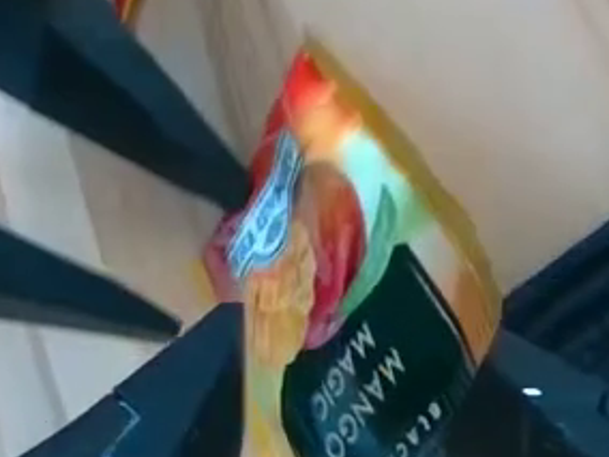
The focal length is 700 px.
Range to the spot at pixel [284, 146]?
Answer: Roughly 14.1 centimeters
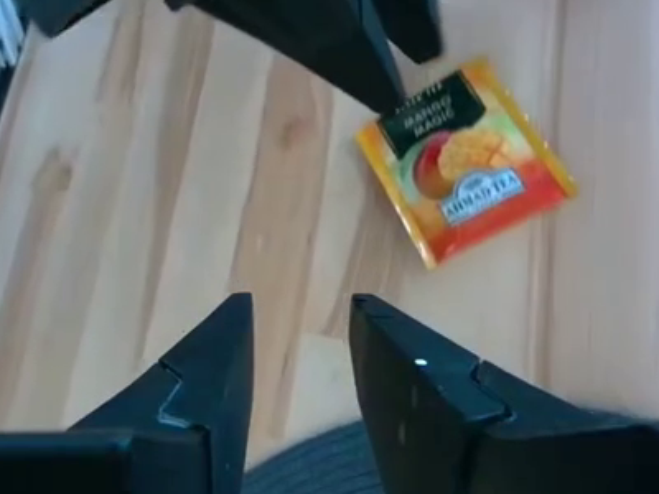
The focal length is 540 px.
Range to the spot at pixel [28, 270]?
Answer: Roughly 32.0 centimeters
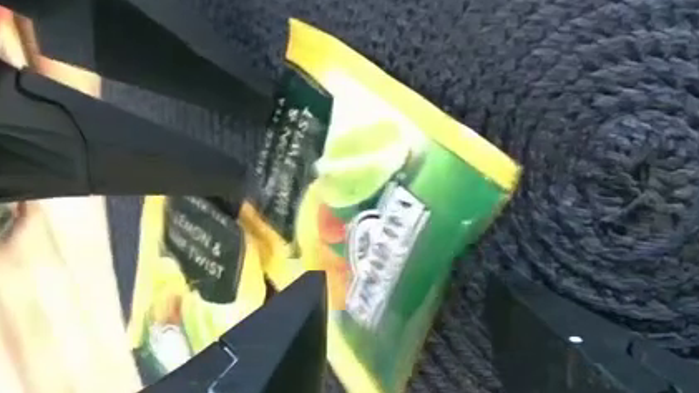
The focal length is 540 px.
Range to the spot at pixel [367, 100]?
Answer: Roughly 12.6 centimeters
